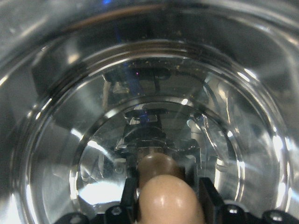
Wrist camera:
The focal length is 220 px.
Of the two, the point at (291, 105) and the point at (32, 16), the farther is the point at (291, 105).
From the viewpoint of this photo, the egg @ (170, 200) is 125 millimeters away.
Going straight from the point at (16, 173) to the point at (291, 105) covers 184 millimeters.
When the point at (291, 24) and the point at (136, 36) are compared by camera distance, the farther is the point at (136, 36).
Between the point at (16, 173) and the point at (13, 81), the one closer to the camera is the point at (13, 81).
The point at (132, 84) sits 159 millimeters from the camera.
